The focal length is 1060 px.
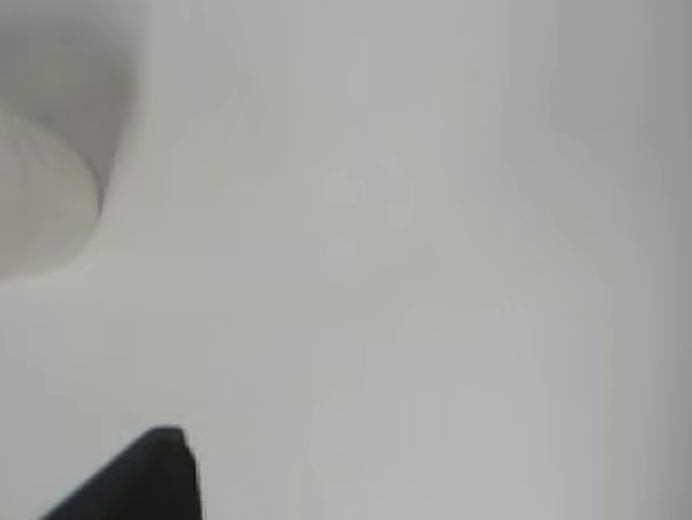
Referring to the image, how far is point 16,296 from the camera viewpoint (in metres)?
0.41

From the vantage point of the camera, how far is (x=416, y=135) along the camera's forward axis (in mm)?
376

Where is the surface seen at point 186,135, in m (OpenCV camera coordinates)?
(-0.056, -0.044, 0.395)

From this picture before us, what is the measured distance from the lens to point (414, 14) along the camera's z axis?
378mm

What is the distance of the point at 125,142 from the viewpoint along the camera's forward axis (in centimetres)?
40.0

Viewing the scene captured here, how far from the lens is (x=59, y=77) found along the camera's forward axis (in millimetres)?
406

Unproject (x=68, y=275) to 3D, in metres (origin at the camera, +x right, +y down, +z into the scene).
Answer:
(-0.098, 0.006, 0.403)

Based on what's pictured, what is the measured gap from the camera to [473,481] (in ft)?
1.21

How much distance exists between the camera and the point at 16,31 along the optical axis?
16.16 inches

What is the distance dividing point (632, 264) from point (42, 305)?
8.32 inches

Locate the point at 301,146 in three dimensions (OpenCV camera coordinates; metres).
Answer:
(-0.016, -0.040, 0.385)

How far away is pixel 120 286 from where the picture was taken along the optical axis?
39.8cm

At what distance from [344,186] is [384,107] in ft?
0.10

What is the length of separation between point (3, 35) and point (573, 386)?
0.793ft

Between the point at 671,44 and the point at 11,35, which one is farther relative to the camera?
the point at 11,35

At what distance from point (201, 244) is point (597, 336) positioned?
14.4 cm

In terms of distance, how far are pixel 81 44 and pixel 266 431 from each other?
0.15 m

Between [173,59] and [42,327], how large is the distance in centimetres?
10.7

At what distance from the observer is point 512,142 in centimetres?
36.8
